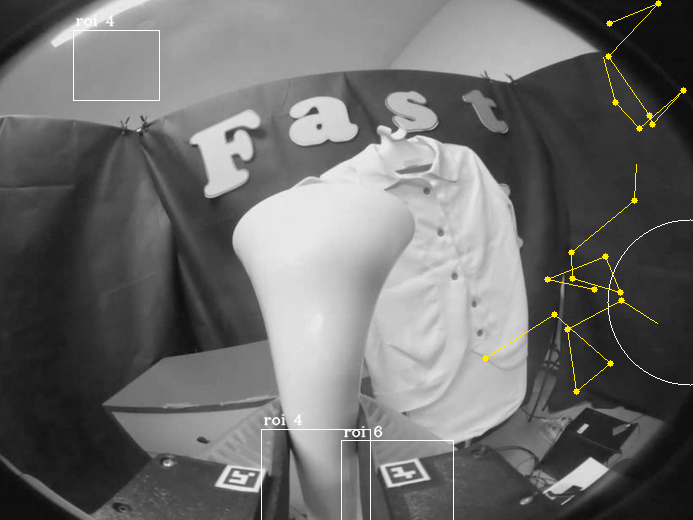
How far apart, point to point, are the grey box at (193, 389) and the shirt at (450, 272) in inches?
21.1
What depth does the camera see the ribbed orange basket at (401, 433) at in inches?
3.4
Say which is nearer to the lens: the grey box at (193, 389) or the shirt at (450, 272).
grey box
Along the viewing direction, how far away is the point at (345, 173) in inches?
20.5
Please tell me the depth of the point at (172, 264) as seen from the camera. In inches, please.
27.9
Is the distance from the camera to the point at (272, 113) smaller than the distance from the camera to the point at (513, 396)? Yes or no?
no
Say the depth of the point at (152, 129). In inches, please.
28.3
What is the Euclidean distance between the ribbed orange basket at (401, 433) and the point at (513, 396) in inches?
25.7
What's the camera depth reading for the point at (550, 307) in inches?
35.4
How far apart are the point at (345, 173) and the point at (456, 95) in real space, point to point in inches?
34.0
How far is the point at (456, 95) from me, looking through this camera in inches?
34.9
